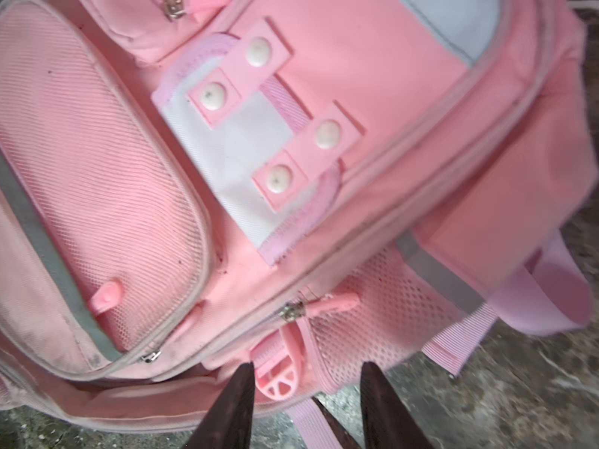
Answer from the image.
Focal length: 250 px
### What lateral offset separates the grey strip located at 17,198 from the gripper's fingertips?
18.8 centimeters left

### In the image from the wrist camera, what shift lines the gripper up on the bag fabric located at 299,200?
0.1 centimeters left, 4.4 centimeters up

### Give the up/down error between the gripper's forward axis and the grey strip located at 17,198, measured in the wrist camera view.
3.2 centimeters up

